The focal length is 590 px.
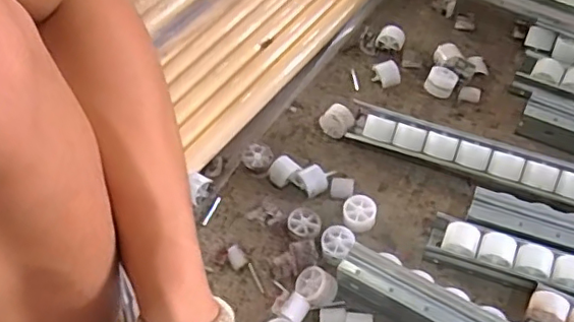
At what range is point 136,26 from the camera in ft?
1.23

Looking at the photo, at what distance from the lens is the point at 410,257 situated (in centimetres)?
61.6

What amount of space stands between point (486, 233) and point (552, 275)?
0.07 meters

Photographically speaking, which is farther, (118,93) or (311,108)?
(311,108)

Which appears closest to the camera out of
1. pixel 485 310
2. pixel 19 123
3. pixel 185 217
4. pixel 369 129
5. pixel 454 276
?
pixel 19 123

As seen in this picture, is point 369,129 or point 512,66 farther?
point 512,66

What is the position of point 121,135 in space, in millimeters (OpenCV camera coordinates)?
(-96, -15, 353)

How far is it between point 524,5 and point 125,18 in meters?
0.56

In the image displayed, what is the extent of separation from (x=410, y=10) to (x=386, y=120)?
0.27m

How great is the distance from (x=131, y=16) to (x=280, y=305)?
0.31 meters

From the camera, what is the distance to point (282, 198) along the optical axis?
26.44 inches

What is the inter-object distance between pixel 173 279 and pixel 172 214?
0.04 metres

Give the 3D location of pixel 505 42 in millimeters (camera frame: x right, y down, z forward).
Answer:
(295, -160, 784)

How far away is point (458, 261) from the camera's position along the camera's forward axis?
1.945 feet

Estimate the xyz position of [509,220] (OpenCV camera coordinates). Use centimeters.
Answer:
(22.4, 6.0, 58.1)

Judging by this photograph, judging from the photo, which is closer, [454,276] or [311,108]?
[454,276]

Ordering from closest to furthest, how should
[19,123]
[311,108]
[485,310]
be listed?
[19,123] < [485,310] < [311,108]

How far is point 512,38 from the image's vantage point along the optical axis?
0.78 meters

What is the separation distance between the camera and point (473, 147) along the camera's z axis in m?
0.62

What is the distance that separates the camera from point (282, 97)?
29.49 inches

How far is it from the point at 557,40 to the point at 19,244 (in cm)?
66.6

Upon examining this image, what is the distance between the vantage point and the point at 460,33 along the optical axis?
31.65 inches

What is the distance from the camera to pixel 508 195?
601 mm
